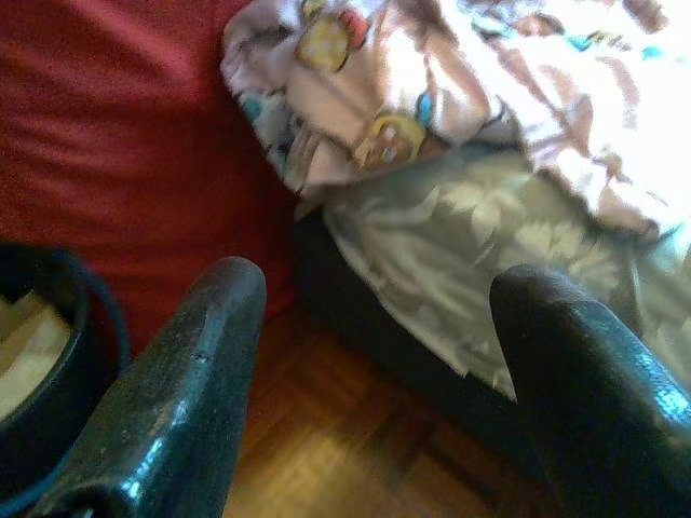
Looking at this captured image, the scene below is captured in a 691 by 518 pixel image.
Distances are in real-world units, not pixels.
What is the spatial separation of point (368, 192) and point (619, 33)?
0.393 metres

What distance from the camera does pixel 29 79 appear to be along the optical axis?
1.267 ft

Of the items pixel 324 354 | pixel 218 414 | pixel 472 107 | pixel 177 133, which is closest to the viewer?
pixel 218 414

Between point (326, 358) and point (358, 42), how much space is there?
0.509m

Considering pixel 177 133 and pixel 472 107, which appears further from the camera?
pixel 177 133

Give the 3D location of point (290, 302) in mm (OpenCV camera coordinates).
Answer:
(-104, 79, 808)

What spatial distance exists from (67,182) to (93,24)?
17.1 cm

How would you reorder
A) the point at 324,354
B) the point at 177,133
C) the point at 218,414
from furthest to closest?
the point at 324,354
the point at 177,133
the point at 218,414

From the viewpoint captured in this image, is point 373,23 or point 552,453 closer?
point 552,453

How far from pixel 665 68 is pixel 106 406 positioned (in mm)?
645

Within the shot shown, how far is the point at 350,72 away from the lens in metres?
0.444

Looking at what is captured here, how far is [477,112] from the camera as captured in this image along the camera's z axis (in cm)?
40.6

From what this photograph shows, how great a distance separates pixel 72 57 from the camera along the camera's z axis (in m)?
0.394

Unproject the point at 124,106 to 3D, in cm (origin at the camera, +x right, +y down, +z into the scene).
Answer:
(-23.6, -16.5, 45.5)

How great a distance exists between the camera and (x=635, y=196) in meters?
0.364

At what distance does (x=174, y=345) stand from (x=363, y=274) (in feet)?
1.664

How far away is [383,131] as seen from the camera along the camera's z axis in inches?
15.81

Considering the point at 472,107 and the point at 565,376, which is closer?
the point at 565,376

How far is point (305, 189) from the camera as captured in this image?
480 mm

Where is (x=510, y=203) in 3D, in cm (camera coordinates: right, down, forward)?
(15.8, -5.5, 41.3)

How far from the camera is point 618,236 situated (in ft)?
1.203

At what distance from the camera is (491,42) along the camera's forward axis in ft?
1.486

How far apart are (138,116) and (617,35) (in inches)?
23.45
